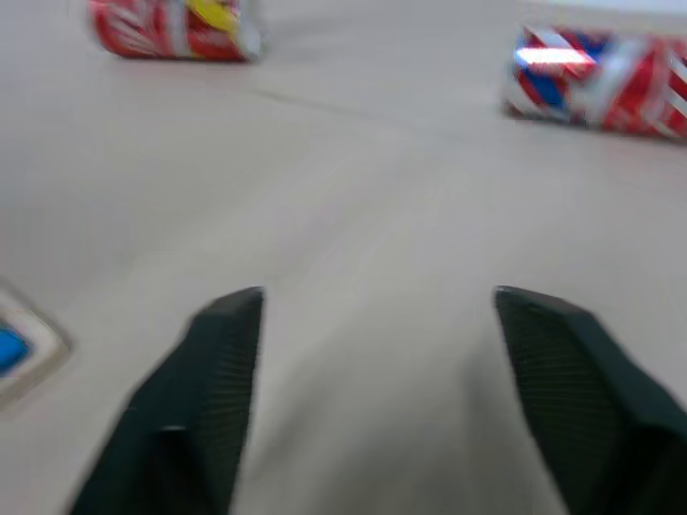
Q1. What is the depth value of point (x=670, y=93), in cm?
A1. 23.9

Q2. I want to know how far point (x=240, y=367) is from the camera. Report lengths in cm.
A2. 7.9

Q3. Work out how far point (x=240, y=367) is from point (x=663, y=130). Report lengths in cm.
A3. 28.9

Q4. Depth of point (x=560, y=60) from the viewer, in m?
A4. 0.251

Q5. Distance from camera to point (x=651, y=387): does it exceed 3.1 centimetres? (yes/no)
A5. yes

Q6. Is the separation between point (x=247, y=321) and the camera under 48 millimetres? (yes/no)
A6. no

